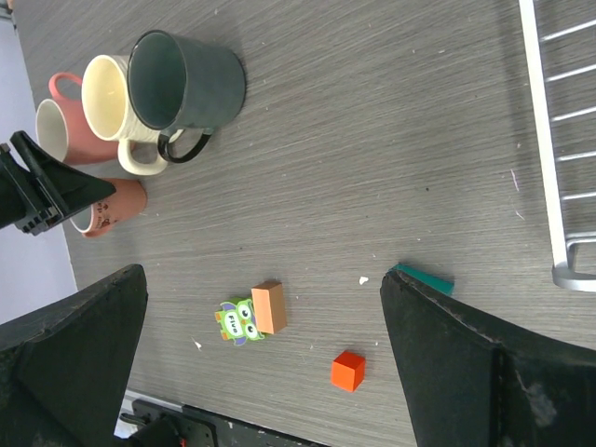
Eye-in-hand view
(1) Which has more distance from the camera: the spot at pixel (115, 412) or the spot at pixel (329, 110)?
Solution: The spot at pixel (329, 110) is deeper.
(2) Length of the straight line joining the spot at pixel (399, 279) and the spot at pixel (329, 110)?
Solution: Approximately 271 mm.
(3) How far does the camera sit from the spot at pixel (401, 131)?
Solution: 342 mm, roughly.
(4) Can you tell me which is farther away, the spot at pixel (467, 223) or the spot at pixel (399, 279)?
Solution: It would be the spot at pixel (467, 223).
